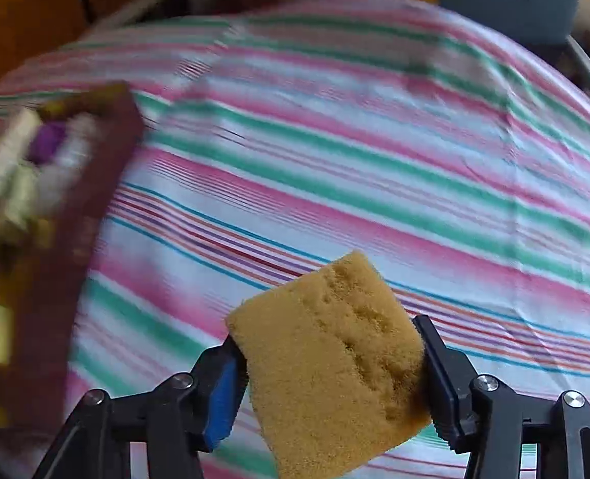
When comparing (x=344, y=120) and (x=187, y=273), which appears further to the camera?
(x=344, y=120)

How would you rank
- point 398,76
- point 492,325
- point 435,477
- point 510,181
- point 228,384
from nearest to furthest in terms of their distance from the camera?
point 228,384, point 435,477, point 492,325, point 510,181, point 398,76

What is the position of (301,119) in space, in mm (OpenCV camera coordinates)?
(4, -107, 268)

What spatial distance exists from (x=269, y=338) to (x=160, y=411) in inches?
1.76

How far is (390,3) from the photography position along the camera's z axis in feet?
1.057

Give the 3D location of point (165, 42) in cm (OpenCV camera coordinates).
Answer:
(-20.1, -28.7, 37.2)

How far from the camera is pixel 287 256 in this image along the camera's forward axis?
0.678ft

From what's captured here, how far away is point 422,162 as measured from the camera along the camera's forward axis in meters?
0.240

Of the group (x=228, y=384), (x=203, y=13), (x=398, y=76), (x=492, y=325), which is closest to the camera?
(x=228, y=384)

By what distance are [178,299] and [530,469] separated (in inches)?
10.29

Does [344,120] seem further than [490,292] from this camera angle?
Yes

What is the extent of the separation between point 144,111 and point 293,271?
238mm

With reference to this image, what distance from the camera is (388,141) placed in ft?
0.828

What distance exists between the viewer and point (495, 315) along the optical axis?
0.177 metres

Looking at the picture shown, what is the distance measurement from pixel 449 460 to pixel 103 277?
26.1 cm

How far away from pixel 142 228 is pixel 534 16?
973 millimetres

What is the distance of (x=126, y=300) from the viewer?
19.3cm

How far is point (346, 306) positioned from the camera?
0.104 m

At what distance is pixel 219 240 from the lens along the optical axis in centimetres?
21.3

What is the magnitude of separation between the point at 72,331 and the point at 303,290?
0.623ft

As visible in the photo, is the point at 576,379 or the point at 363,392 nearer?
the point at 363,392

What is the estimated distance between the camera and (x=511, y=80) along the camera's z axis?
0.898 ft

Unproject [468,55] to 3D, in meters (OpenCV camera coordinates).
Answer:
(0.194, -0.215, 0.278)
